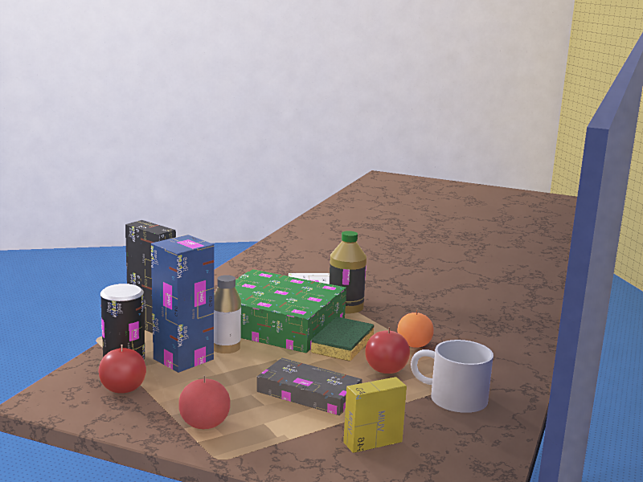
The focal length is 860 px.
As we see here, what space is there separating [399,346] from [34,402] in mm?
555

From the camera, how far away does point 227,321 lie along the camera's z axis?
1416mm

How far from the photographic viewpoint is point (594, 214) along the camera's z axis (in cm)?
83.1

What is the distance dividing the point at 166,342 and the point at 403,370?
0.38 meters

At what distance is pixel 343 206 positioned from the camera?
233.8 centimetres

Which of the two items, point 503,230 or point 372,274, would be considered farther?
point 503,230

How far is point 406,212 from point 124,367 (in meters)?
1.20

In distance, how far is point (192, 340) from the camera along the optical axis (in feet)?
4.47

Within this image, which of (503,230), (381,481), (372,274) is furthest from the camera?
(503,230)

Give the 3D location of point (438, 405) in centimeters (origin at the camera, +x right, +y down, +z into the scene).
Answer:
(17.5, 24.6, 129.3)

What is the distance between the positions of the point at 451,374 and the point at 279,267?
66.7 cm

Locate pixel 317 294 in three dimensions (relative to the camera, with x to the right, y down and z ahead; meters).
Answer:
(-0.006, 0.095, 1.536)

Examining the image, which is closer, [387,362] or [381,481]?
[381,481]

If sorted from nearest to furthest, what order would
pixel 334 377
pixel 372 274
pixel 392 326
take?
pixel 334 377 < pixel 392 326 < pixel 372 274

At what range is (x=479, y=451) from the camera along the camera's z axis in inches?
46.33

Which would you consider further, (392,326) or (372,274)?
(372,274)

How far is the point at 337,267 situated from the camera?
62.97 inches

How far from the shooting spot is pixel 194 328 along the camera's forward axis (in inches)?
53.60

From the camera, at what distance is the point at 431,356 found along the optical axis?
1.31 metres

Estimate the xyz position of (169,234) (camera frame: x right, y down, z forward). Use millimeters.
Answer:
(-255, -10, 1450)

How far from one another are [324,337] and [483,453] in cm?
37.3

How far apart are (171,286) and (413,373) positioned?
1.299 feet

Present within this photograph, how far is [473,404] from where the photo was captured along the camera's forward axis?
4.182 ft
